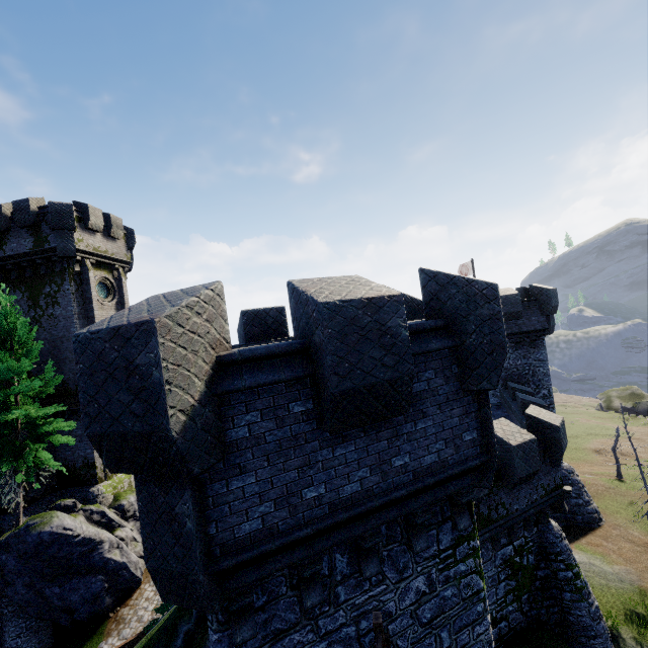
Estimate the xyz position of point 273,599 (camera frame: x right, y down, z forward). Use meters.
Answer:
(-0.72, 3.98, 4.68)

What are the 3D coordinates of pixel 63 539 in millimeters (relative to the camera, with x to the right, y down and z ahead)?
(-14409, 11891, 17906)

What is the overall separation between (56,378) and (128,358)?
21247mm

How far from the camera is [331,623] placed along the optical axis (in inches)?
197

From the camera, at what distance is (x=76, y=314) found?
2334cm

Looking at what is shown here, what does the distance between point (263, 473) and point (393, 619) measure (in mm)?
3734

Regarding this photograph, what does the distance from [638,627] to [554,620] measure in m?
4.25

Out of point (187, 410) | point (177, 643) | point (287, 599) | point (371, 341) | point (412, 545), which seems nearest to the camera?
point (187, 410)

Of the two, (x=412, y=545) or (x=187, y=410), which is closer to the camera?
(x=187, y=410)

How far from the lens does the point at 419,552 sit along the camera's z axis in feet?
18.1

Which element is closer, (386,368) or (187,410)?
(187,410)

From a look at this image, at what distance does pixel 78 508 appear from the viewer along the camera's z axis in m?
20.2

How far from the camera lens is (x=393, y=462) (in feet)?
16.6

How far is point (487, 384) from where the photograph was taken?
5.55 m

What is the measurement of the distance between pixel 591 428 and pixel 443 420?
57425mm

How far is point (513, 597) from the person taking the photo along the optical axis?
13.5m

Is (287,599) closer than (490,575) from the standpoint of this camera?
Yes

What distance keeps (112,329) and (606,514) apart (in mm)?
30760

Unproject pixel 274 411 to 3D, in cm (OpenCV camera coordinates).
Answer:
(-66, 118, 438)

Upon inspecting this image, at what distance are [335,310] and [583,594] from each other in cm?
1845

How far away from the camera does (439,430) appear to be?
5.46 metres

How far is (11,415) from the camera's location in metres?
16.6

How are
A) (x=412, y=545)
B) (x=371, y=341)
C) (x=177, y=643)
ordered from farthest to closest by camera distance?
(x=177, y=643), (x=412, y=545), (x=371, y=341)
